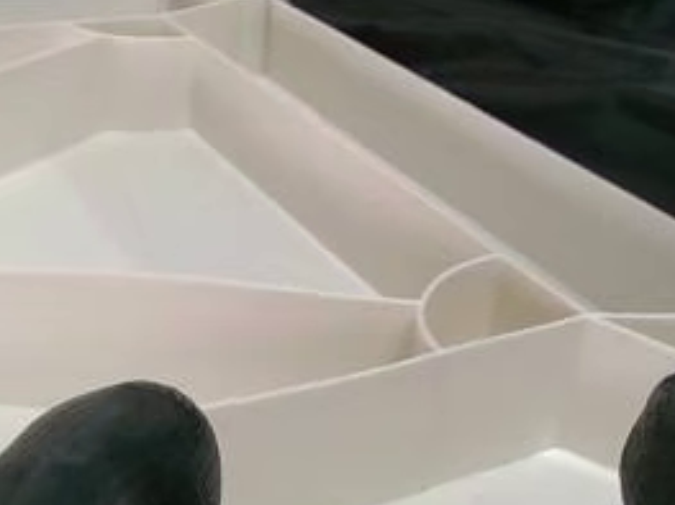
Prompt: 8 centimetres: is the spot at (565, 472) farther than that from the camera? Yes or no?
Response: Yes

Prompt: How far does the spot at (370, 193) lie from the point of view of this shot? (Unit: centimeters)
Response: About 28.0 centimetres

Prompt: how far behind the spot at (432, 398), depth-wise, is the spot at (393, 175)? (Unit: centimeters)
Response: About 9.5 centimetres

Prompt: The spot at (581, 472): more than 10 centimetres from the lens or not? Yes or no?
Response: Yes

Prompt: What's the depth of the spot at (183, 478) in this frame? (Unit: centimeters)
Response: About 8.8 centimetres

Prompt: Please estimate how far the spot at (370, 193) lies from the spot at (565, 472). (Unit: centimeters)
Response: About 10.9 centimetres

